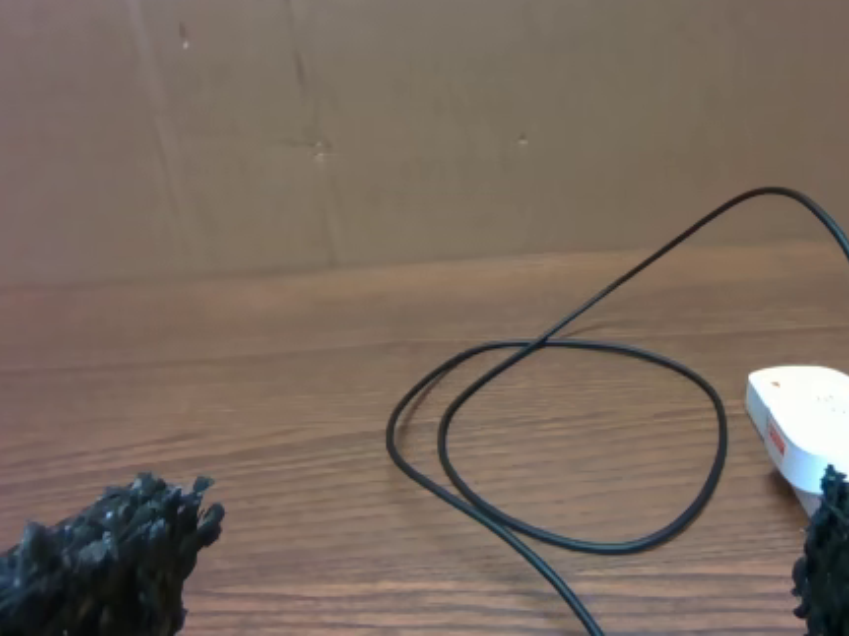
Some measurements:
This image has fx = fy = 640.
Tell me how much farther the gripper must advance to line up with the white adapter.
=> 16.8 centimeters.
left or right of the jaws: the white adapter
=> Right.
